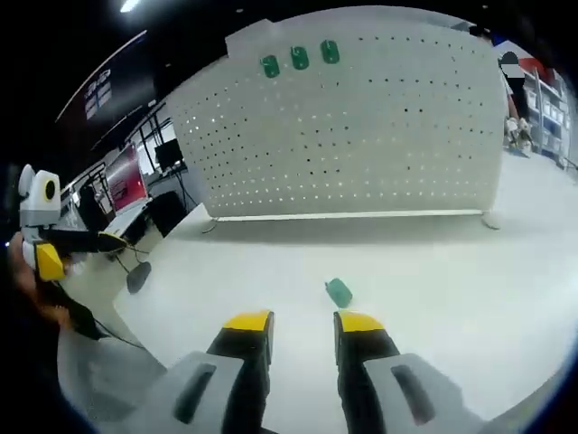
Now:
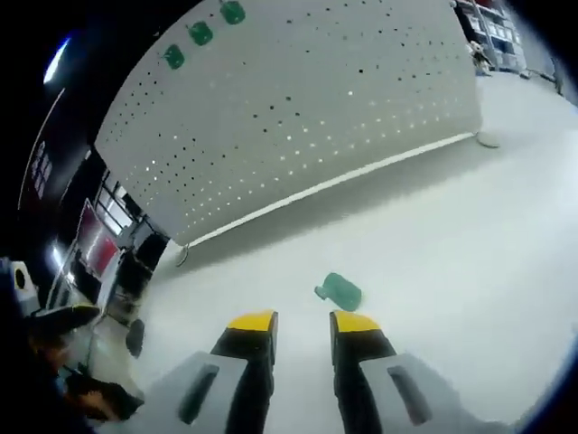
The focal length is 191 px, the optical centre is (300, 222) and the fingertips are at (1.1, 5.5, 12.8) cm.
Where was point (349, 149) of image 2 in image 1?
[378, 195]
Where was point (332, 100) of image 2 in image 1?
[379, 156]
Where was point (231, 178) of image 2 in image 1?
[282, 183]
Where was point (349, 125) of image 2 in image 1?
[384, 177]
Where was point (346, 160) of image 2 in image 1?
[372, 202]
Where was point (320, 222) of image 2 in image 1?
[339, 240]
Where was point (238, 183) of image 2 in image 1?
[285, 188]
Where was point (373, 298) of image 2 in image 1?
[369, 307]
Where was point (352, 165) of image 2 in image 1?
[376, 207]
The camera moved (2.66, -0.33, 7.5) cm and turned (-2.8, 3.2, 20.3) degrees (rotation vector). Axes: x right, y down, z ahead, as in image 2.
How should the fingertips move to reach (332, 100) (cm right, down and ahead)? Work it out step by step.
Same point in image 1: (379, 156)
Lens distortion: too large to triangulate
Depth by eye: about 21.2 cm
Right of the camera: about 4.2 cm
Down from the camera: about -15.9 cm
From the fingertips = (right, down, depth) - fingertips = (4.2, -15.9, 21.2) - (1.1, 5.5, 12.8) = (3.1, -21.4, 8.4) cm
Between the fingers? no
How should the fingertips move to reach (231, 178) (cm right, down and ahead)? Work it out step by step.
Same point in image 1: (282, 183)
Lens distortion: too large to triangulate
Depth by eye: about 29.3 cm
Right of the camera: about -11.4 cm
Down from the camera: about -7.1 cm
From the fingertips = (right, down, depth) - fingertips = (-11.4, -7.1, 29.3) - (1.1, 5.5, 12.8) = (-12.5, -12.6, 16.5) cm
Between the fingers? no
